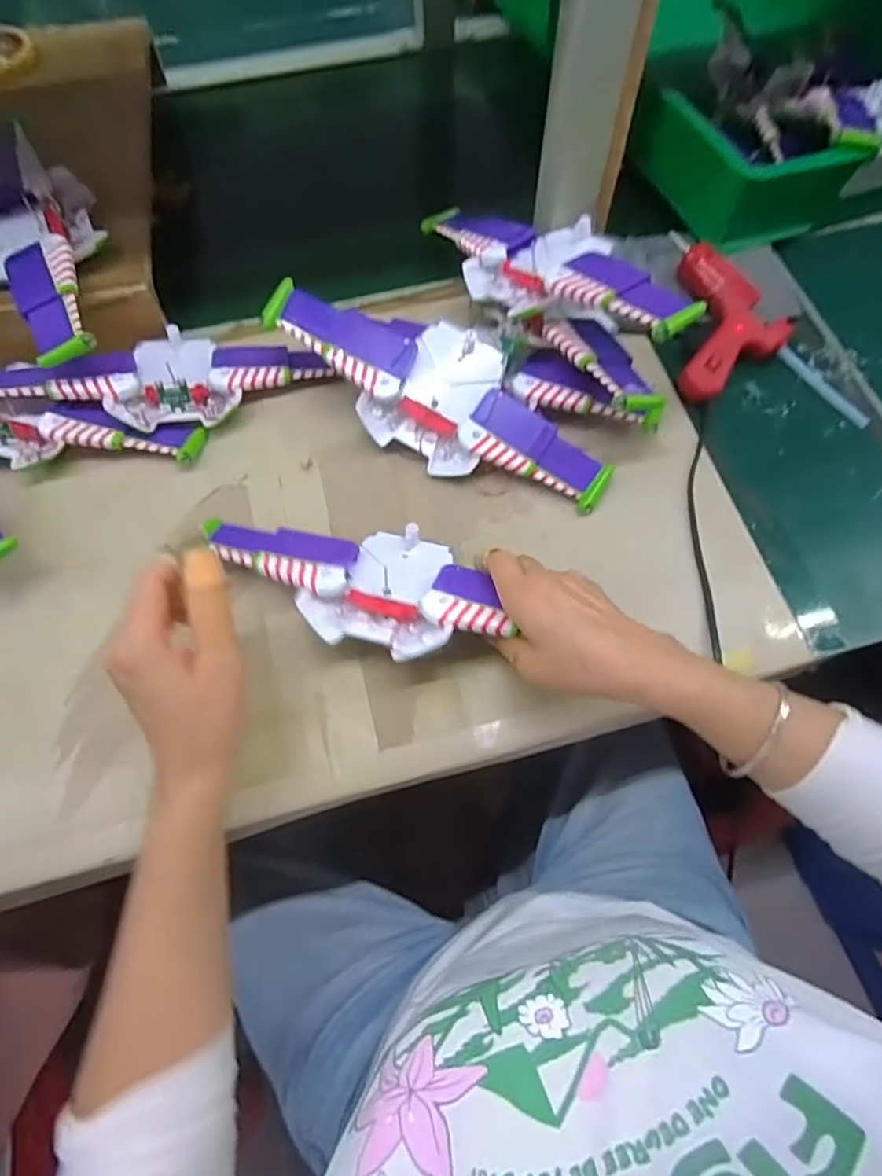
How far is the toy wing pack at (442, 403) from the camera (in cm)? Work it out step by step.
Edge pixels: (283, 279), (610, 478)
Real size ≈ 30.6 cm
Size in pixels = sqrt((610 - 283)^2 + (478 - 279)^2) = 383 px
Focal length ≈ 600 px
Depth = focal length * real size / size in pixels = 600 * 30.6 / 383 = 47.9 cm
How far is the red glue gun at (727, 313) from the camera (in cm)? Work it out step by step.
Edge pixels: (703, 242), (703, 403)
Real size ≈ 14.0 cm
Size in pixels = 403 - 242 = 161 px
Depth = focal length * real size / size in pixels = 600 * 14.0 / 161 = 52.2 cm
